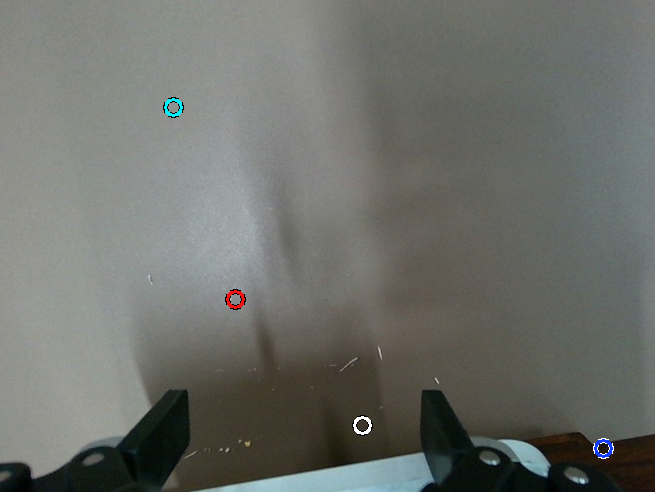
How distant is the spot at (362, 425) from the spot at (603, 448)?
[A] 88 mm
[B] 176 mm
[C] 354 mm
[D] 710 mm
B

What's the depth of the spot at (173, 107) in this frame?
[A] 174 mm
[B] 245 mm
B

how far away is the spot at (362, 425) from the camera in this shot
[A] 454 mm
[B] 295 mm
B

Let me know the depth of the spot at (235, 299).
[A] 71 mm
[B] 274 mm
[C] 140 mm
B

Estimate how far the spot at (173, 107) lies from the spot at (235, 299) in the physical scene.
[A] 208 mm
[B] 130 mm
B

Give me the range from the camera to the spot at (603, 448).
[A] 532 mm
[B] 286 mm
B

